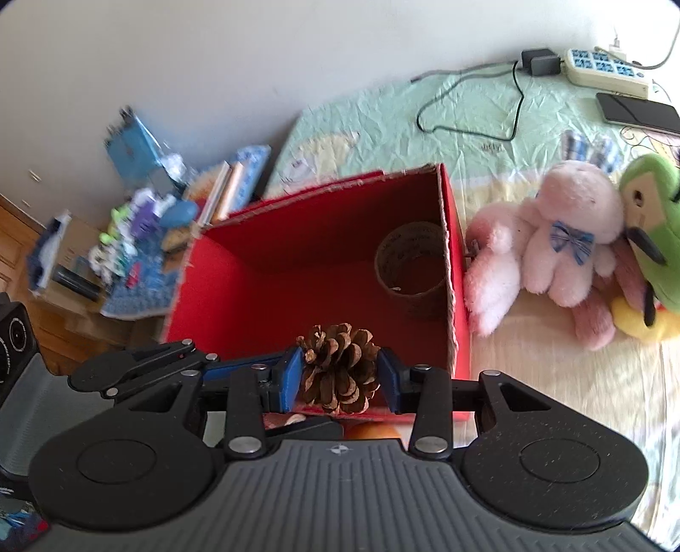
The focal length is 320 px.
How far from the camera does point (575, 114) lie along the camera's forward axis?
34.3 cm

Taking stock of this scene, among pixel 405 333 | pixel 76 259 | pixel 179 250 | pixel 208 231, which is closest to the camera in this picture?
pixel 405 333

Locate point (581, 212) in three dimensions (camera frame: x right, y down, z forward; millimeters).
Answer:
(180, -48, 186)

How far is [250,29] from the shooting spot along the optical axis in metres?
0.49

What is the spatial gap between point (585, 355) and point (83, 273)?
55.90 inches

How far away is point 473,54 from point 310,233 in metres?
0.49

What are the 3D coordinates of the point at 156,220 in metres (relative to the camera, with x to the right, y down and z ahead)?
(-0.526, -0.158, 0.781)

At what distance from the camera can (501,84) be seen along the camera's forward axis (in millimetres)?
438

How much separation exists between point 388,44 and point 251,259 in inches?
18.98

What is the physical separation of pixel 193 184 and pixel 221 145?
0.563 ft

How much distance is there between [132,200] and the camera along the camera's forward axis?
883mm

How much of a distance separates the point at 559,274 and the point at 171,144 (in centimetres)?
99.9

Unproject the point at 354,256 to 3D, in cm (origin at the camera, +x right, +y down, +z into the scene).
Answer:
(1.5, -2.4, 39.5)

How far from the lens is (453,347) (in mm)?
177

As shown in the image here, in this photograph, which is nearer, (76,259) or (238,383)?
(238,383)

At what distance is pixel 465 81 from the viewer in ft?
1.58

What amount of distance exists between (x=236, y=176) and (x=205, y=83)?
270 mm

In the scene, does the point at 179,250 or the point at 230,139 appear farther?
the point at 230,139

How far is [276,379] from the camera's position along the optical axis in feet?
0.31

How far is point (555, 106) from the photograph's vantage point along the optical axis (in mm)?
366

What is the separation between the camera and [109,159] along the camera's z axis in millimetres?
898

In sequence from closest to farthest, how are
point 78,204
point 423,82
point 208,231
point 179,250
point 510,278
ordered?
point 510,278
point 208,231
point 423,82
point 179,250
point 78,204

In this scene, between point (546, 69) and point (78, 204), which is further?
point (78, 204)
